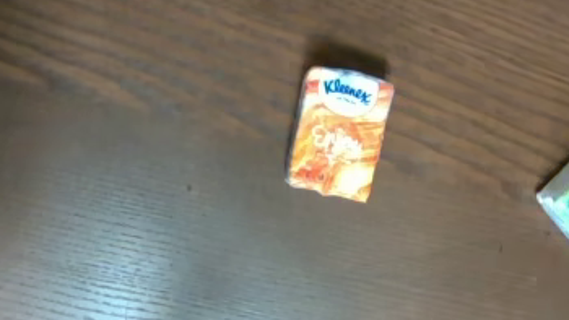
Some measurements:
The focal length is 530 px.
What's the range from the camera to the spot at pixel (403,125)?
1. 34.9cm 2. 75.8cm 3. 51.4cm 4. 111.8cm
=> 1. 34.9cm
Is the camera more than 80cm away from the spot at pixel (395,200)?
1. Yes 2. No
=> 2. No
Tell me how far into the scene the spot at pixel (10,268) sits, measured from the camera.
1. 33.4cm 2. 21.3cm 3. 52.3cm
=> 1. 33.4cm
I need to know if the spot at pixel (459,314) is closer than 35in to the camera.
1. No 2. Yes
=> 2. Yes
